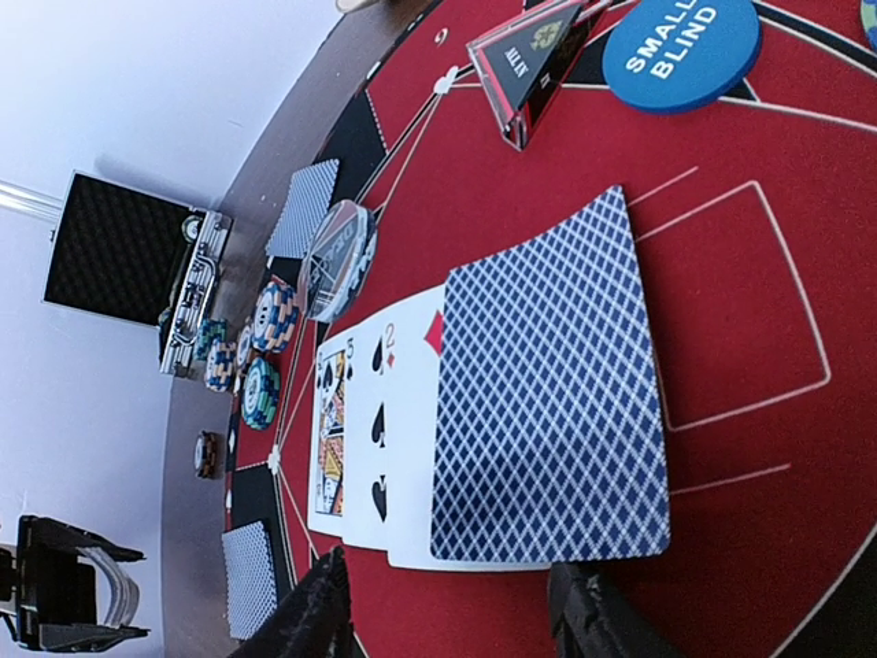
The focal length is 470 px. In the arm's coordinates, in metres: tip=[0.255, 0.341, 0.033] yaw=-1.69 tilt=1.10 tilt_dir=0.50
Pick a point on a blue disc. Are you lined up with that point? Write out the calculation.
Blue disc: pixel (677, 54)
Going straight down, the gripper lands at: (486, 568)
Offset right in the image ≈ 0.074 m
Offset up in the image ≈ 0.117 m
Image right, in the arm's axes = (cos(yaw), sin(yaw)) = (cos(-1.69), sin(-1.69)) = (-0.119, -0.993)
Image up, in the arm's axes = (-sin(yaw), cos(yaw)) = (0.993, -0.119)
Move = offset right · image right + offset up · image up = 0.074 · (-0.119, -0.993) + 0.117 · (0.993, -0.119) = (0.107, -0.087) m
New position = tip + move = (0.255, 0.341) + (0.107, -0.087) = (0.362, 0.254) m
Length of the move = √(0.107² + (-0.087)²) = 0.138 m
Lined up (within 0.02 m)? 0.138 ≥ 0.02, so no
